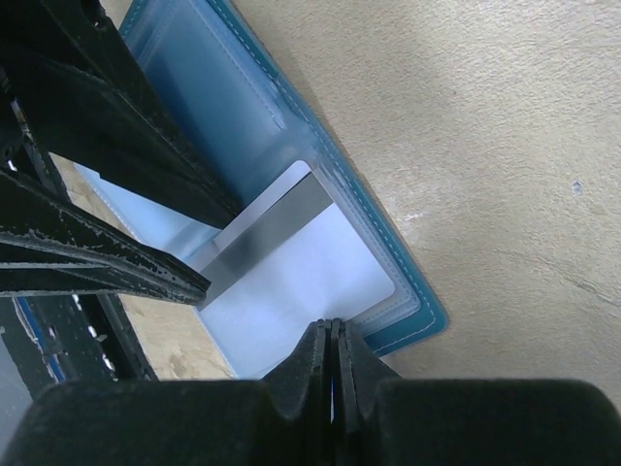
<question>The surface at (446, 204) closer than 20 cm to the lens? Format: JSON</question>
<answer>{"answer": true}</answer>
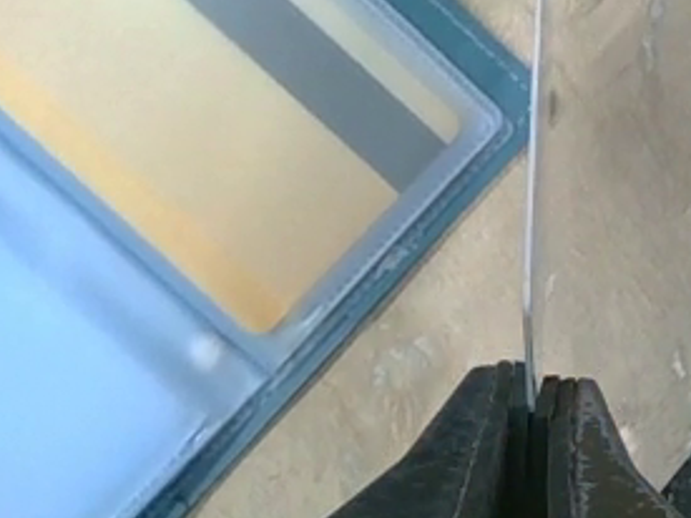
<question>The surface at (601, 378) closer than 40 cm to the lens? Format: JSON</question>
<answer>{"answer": true}</answer>
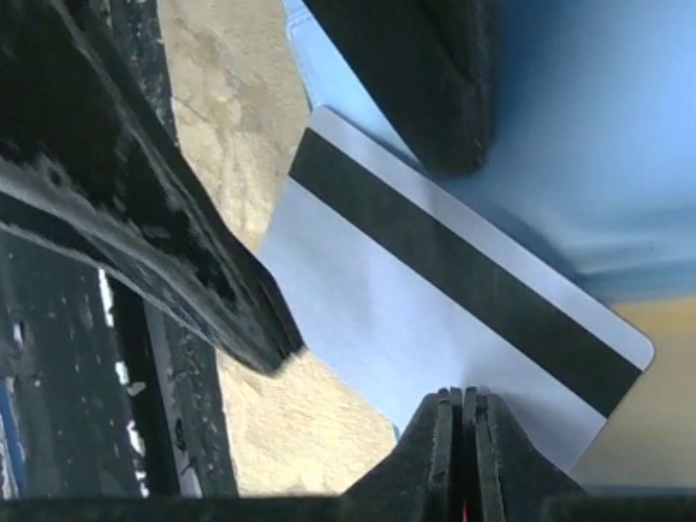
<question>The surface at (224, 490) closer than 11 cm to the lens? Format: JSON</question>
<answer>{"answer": false}</answer>
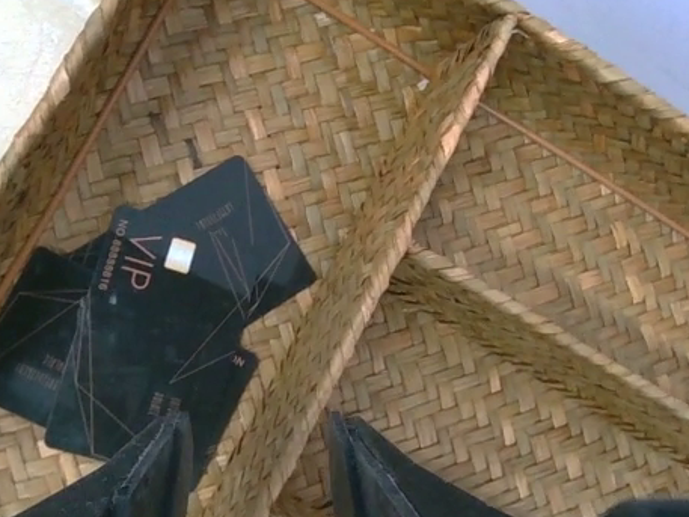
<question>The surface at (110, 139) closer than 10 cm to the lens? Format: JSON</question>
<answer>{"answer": false}</answer>
